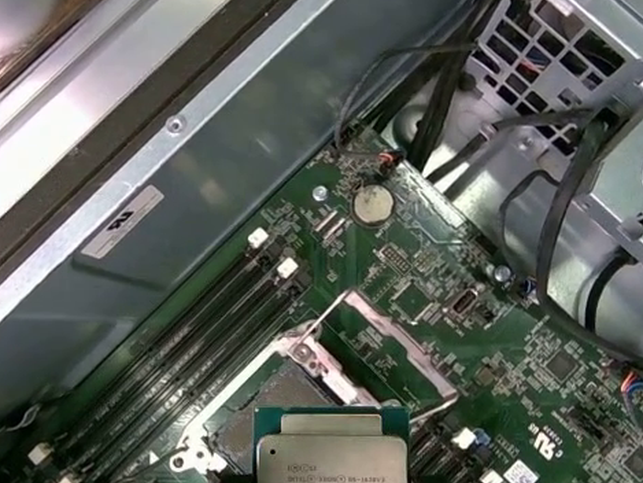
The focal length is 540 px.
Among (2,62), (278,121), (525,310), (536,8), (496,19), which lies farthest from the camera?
(2,62)

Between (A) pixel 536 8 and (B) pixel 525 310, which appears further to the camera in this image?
(B) pixel 525 310

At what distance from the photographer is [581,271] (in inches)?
11.53

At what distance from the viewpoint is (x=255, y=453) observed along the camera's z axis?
0.473ft

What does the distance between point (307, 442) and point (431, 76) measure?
0.23 meters

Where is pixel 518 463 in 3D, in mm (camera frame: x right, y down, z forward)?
(96, 108, 264)

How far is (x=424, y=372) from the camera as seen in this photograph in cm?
26.0

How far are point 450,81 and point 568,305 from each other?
0.13m

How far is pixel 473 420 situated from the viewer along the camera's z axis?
267 millimetres

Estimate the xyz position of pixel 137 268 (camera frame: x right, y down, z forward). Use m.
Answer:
(-0.073, 0.011, 0.210)

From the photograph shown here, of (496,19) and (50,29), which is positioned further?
(50,29)

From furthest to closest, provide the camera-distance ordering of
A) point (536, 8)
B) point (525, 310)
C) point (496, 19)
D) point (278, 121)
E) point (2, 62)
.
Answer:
point (2, 62), point (525, 310), point (496, 19), point (536, 8), point (278, 121)

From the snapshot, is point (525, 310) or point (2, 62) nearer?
point (525, 310)

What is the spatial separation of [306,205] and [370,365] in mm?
88

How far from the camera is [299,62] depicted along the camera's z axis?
161 mm

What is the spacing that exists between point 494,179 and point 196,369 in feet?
0.61

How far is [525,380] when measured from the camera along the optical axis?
0.888 ft

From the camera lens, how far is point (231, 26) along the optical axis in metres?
0.14

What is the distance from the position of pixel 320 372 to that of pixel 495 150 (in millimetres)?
154

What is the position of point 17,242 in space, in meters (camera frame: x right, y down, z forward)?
(-0.074, 0.000, 0.127)

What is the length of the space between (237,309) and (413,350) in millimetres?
90

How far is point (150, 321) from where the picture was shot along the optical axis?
27.2 cm

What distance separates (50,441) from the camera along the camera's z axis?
254 millimetres
